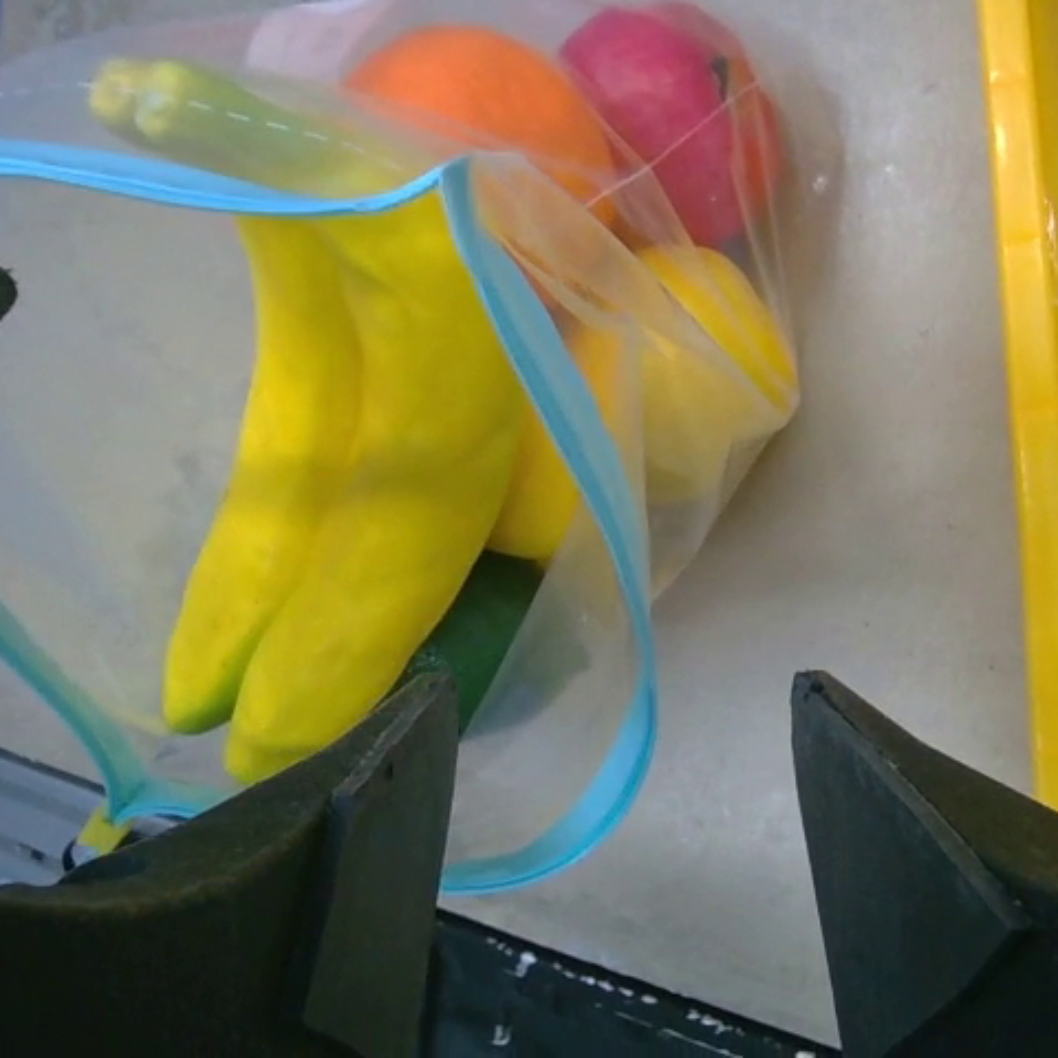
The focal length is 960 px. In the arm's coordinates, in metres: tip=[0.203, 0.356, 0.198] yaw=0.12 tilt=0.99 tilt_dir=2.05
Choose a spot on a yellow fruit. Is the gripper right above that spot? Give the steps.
Yellow fruit: pixel (713, 331)
Where the gripper would land: (898, 668)
Offset right in the image ~ -0.024 m
Offset up in the image ~ 0.088 m
Image right, in the arm's axes = (cos(yaw), sin(yaw)) = (cos(0.12), sin(0.12)) = (0.993, 0.120)
Image up, in the arm's axes = (-sin(yaw), cos(yaw)) = (-0.120, 0.993)
Move = offset right * image right + offset up * image up = -0.024 * (0.993, 0.120) + 0.088 * (-0.120, 0.993) = (-0.034, 0.085) m
Goal = tip + move = (0.203, 0.356) + (-0.034, 0.085) = (0.169, 0.441) m
Distance to move = sqrt((-0.034)**2 + 0.085**2) = 0.092 m
Lined up (within 0.02 m)? 0.092 >= 0.02, so no
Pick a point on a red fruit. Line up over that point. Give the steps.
Red fruit: pixel (679, 91)
Where the gripper would land: (898, 668)
Offset right in the image ~ -0.037 m
Offset up in the image ~ 0.163 m
Image right, in the arm's axes = (cos(yaw), sin(yaw)) = (cos(0.12), sin(0.12)) = (0.993, 0.120)
Image up, in the arm's axes = (-sin(yaw), cos(yaw)) = (-0.120, 0.993)
Move = offset right * image right + offset up * image up = -0.037 * (0.993, 0.120) + 0.163 * (-0.120, 0.993) = (-0.056, 0.157) m
Goal = tip + move = (0.203, 0.356) + (-0.056, 0.157) = (0.147, 0.513) m
Distance to move = sqrt((-0.056)**2 + 0.157**2) = 0.167 m
Already lined up (within 0.02 m)? 0.167 >= 0.02, so no
